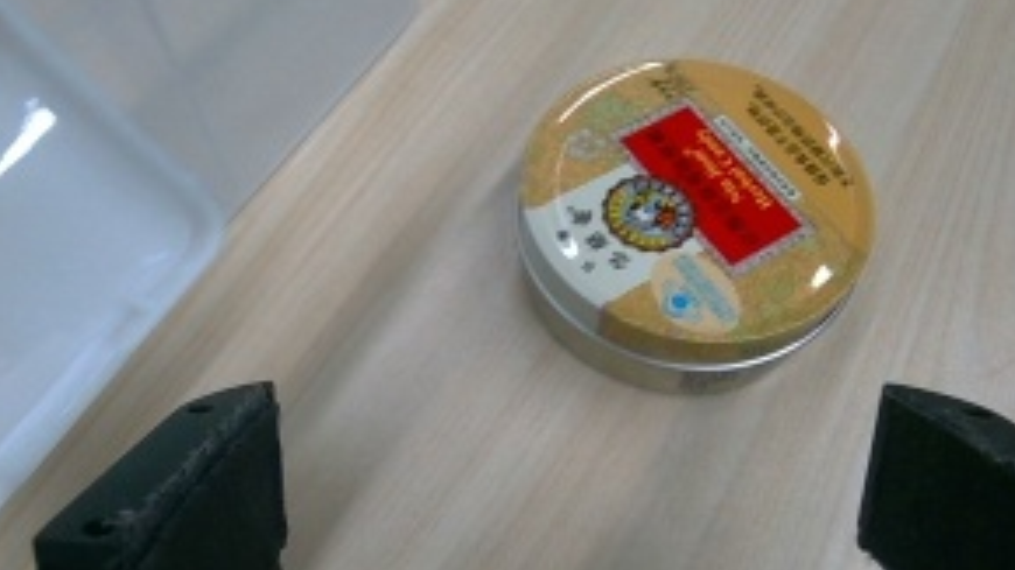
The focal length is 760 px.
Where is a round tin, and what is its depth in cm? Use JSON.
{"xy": [694, 194], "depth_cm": 15.0}
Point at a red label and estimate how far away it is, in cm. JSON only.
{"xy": [747, 222], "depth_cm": 14.7}
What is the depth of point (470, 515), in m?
0.15
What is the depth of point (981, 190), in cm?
18.1
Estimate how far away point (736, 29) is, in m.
0.20
